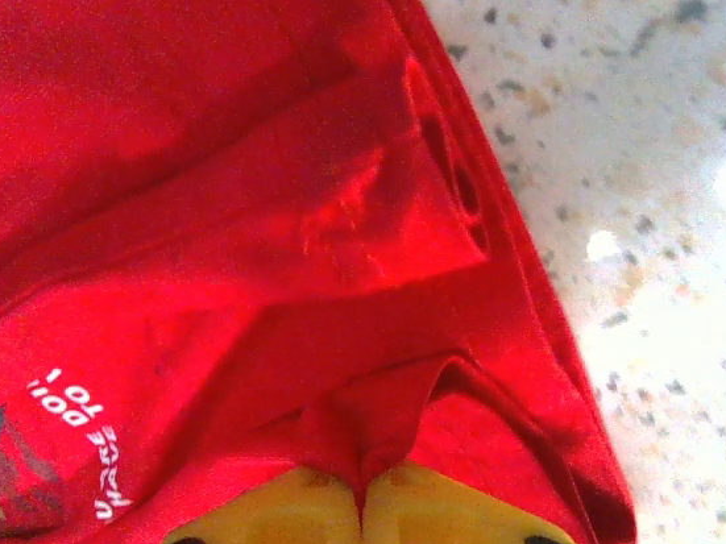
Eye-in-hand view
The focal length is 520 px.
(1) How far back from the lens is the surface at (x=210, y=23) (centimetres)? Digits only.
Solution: 7.7
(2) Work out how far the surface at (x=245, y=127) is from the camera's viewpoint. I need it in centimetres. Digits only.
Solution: 8.4
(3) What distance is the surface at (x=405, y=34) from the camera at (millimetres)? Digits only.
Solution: 71
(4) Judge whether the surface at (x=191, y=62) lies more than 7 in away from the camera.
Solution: No
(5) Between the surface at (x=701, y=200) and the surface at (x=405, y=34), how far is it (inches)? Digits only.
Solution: 1.8
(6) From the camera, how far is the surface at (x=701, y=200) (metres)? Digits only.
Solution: 0.072
